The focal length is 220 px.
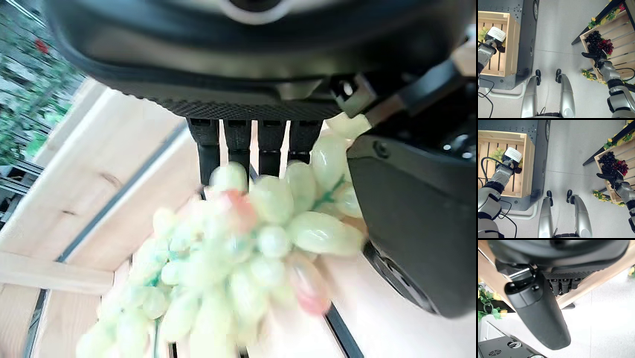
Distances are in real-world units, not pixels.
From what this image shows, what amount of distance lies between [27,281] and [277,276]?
11.29 inches

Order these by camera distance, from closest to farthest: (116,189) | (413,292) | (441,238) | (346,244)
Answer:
(441,238) → (413,292) → (346,244) → (116,189)

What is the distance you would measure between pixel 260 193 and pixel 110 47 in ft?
0.281

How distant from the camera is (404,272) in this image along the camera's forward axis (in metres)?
0.078

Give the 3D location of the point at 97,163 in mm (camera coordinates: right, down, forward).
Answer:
(-155, -24, 229)

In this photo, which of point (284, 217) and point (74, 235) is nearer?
point (284, 217)

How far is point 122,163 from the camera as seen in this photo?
239 mm

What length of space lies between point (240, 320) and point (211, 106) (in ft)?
0.386

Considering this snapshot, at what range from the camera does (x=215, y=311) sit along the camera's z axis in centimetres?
12.5

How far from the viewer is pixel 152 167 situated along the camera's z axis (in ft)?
0.817

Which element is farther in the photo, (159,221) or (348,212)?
(159,221)

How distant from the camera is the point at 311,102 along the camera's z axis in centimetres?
6.9

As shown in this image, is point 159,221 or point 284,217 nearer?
point 284,217

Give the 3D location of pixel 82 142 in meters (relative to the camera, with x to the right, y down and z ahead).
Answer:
(-0.157, -0.042, 0.211)

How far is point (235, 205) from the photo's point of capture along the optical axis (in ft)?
0.382

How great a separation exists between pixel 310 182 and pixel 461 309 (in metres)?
0.079

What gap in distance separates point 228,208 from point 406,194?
7.9 centimetres

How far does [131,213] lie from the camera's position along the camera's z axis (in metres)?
0.275

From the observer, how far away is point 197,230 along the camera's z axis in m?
0.134

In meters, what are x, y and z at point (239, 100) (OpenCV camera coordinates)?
(-0.003, -0.024, 0.062)

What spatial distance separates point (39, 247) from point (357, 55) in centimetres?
34.9

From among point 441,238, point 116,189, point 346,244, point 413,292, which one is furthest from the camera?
point 116,189

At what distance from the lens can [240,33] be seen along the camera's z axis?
0.137 feet
